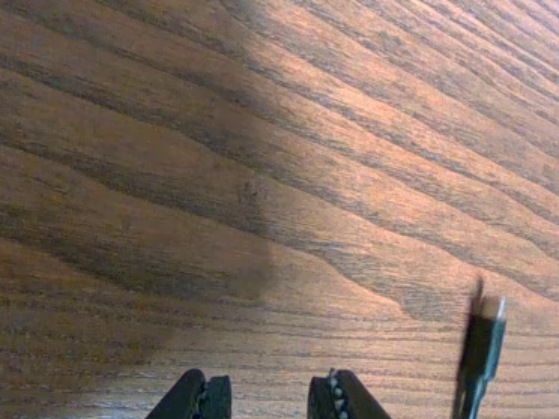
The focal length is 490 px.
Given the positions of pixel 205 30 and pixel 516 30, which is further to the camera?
pixel 516 30

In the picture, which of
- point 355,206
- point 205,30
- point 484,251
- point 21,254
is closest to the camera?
point 21,254

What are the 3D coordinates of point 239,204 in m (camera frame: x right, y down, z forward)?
(-0.010, -0.001, 0.120)

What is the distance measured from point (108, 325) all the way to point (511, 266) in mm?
135

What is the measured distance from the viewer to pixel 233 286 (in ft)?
0.390

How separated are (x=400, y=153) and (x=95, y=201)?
0.287 feet

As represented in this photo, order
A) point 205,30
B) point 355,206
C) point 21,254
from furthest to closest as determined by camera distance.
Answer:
point 355,206 → point 205,30 → point 21,254

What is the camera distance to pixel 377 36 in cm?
14.3

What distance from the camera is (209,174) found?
0.383 feet

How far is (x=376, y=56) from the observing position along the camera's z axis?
14.3 cm

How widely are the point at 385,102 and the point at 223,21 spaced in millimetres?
53

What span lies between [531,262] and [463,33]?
0.272 feet

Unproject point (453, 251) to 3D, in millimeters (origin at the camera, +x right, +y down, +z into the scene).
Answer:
(55, 14, 156)

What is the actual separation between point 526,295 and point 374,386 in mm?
72

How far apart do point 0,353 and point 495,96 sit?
16.2cm

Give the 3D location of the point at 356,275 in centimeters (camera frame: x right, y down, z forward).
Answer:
(2.2, 1.9, 13.7)

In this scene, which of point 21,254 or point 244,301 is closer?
point 21,254

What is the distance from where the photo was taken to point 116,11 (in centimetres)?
10.7

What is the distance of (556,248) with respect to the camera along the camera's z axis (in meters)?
0.182

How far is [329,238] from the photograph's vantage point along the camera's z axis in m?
0.133

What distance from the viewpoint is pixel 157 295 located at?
0.360 feet

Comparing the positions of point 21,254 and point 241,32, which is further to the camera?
point 241,32

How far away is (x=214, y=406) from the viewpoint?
0.315ft
